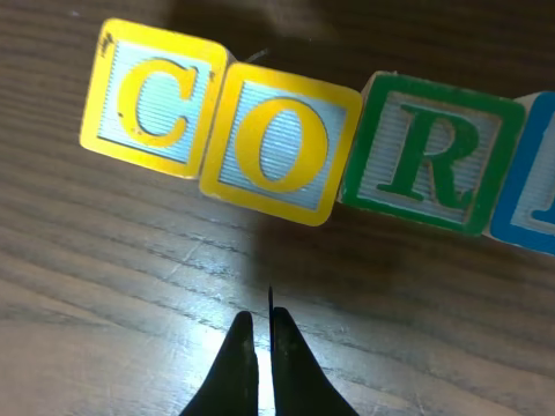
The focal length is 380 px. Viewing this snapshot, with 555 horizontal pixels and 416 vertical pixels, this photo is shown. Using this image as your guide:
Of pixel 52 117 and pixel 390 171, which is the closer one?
pixel 390 171

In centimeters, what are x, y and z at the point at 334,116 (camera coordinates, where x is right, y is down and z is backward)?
(1.2, -1.9, -7.8)

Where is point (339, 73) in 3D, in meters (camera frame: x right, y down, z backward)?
(0.017, -0.037, -0.105)

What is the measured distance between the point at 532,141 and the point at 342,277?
5.8 centimetres

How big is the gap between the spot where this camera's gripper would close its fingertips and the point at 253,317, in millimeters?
22

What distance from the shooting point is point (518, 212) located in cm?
7.7

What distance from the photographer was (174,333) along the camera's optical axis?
0.395ft

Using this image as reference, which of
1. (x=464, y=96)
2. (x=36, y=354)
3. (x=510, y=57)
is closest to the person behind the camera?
(x=464, y=96)

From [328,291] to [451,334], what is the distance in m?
0.037

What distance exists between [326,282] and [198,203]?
0.149 ft

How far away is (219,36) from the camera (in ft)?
0.350

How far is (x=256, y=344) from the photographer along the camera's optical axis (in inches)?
4.65

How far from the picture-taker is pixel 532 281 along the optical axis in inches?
4.21

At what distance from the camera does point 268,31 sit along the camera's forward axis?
105 mm

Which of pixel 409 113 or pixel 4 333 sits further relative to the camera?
pixel 4 333

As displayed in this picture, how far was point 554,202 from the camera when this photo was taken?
7.6 centimetres

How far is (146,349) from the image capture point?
0.122 meters

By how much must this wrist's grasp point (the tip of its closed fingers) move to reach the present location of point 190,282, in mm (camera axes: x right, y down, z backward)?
(-21, -11, -23)

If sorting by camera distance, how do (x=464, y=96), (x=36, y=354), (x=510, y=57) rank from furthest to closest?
(x=36, y=354), (x=510, y=57), (x=464, y=96)

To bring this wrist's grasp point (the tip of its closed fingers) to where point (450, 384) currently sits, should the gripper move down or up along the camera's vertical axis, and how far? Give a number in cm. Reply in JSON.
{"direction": "down", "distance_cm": 1.7}

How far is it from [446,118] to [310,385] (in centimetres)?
5.7

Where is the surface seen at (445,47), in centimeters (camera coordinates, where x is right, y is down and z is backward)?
(4.4, -4.2, -10.1)

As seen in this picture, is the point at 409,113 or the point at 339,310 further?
the point at 339,310

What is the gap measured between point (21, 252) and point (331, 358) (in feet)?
0.356

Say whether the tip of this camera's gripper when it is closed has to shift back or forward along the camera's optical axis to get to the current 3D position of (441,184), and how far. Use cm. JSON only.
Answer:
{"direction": "back", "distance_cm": 1.7}

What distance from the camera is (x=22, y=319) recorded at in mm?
126
